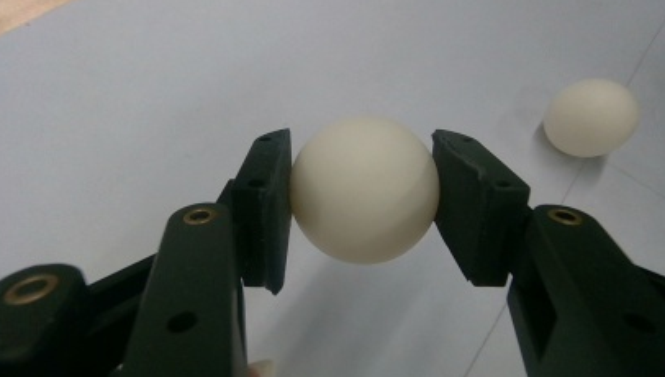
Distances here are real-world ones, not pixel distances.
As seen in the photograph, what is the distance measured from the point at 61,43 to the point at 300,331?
0.699 feet

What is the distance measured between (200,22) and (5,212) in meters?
0.147

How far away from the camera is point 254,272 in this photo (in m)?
0.087

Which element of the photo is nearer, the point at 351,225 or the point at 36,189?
the point at 351,225

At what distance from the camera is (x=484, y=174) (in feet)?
0.274

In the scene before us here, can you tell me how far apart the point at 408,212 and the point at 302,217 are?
3.0cm

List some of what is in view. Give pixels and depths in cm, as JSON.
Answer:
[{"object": "held ball", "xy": [590, 117], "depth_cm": 16.8}, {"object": "white ball", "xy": [364, 190], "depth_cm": 9.4}]

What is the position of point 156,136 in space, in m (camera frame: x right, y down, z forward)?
(-0.090, -0.026, 0.183)

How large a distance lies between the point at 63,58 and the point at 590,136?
28.6 cm

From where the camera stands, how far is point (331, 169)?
0.098 meters

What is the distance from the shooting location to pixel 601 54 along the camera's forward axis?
23.9 cm

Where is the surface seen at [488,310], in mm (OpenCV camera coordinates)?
(69, 54, 154)

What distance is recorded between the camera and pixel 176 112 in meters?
0.191

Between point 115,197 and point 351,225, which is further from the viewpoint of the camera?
point 115,197

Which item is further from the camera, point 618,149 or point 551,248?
point 618,149

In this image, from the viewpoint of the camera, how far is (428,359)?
14.3 cm

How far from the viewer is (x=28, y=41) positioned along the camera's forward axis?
207 mm

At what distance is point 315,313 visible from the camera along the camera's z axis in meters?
0.148
